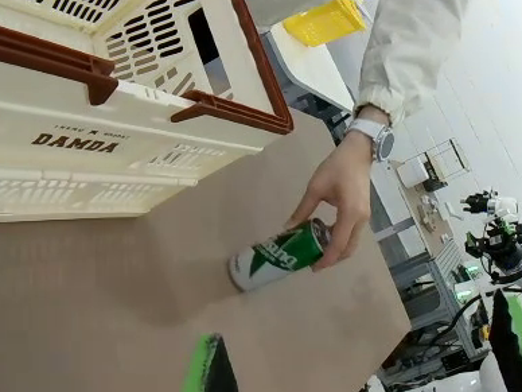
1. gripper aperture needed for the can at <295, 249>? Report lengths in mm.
About 51 mm.
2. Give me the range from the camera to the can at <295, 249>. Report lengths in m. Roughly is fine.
0.60 m.
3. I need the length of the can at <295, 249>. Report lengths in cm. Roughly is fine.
Approximately 14 cm.
